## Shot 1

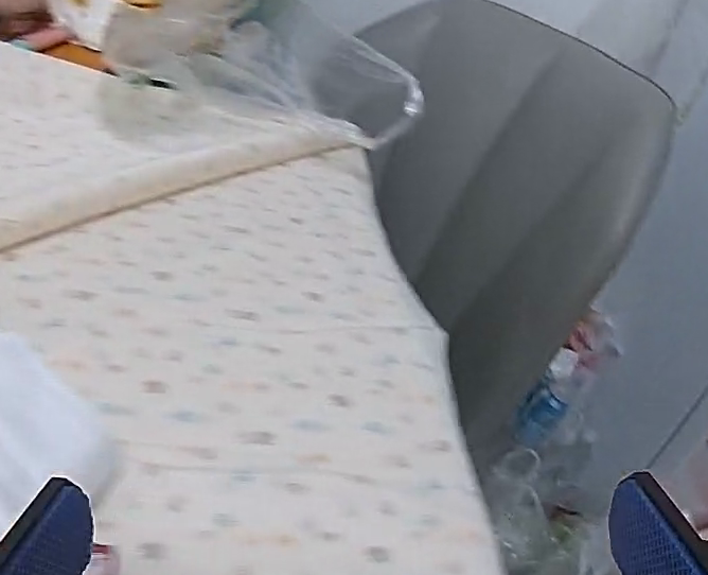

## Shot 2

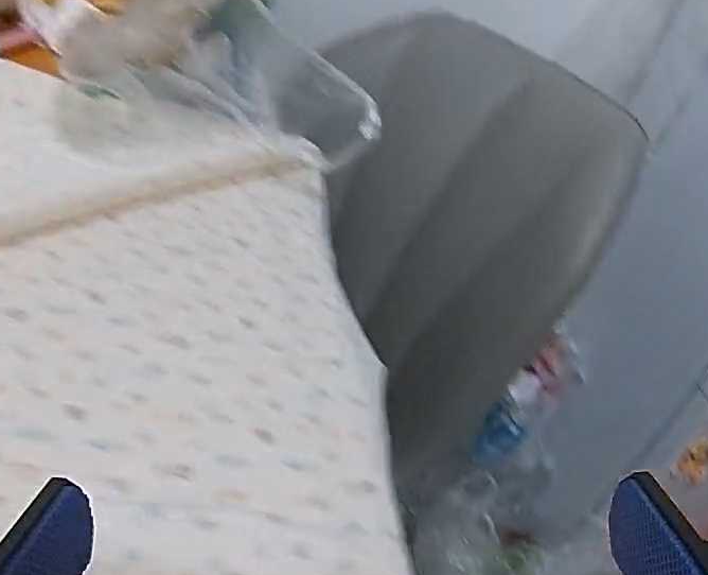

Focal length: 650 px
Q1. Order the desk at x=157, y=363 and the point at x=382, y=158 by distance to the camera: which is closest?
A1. The desk at x=157, y=363 is nearer the lens.

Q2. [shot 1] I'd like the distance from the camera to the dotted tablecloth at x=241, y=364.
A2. About 31.6 cm from the camera.

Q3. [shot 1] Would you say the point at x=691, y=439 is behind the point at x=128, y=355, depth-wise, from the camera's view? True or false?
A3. true

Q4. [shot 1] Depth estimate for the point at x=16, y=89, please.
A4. Maybe 46.5 cm.

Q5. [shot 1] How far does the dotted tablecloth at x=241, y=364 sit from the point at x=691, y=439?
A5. They're about 96.6 cm apart.

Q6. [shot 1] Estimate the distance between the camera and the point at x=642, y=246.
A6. It's 115.9 cm away.

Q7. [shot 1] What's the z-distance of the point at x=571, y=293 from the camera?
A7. Close to 61.5 cm.

